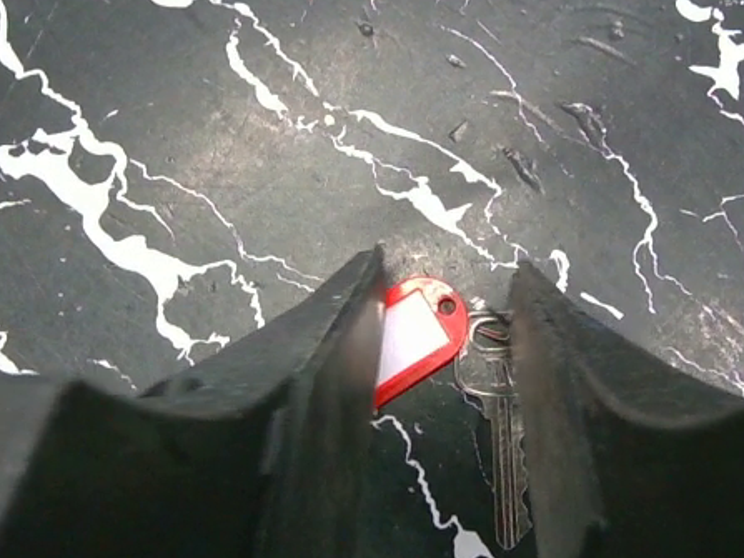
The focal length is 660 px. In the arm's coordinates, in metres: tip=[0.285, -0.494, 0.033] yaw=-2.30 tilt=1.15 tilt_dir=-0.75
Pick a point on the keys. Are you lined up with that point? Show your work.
Keys: at (421, 340)
Where the gripper would land if it went straight down: (438, 277)
Error right in the image ≈ -0.004 m
Error up in the image ≈ -0.015 m
Image right, in the arm's axes = (cos(yaw), sin(yaw)) = (cos(-2.30), sin(-2.30)) = (-0.666, -0.746)
Image up, in the arm's axes = (-sin(yaw), cos(yaw)) = (0.746, -0.666)
Move = error right × image right + error up × image up = -0.004 × (-0.666, -0.746) + (-0.015) × (0.746, -0.666) = (-0.009, 0.013) m
Target = tip + move = (0.285, -0.494) + (-0.009, 0.013) = (0.276, -0.481) m
Length of the move = √((-0.009)² + 0.013²) = 0.016 m
Lined up (within 0.02 m)? 0.016 < 0.02, so yes
